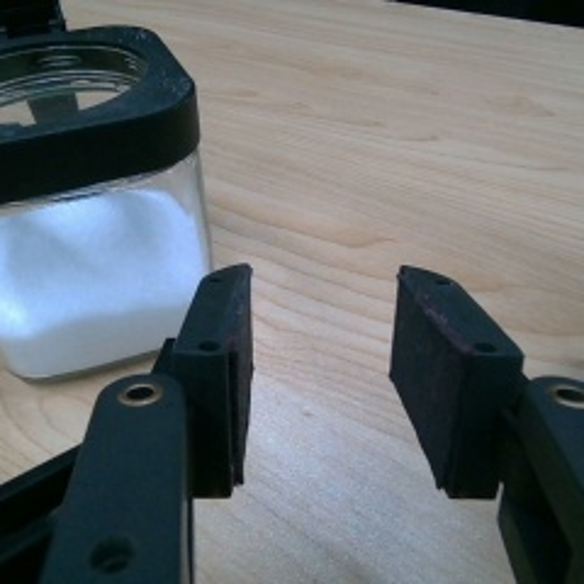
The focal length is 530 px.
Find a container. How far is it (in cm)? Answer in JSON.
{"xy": [37, 130], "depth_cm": 11.3}
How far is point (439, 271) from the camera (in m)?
0.201
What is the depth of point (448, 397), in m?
0.076
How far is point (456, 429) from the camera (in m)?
0.075
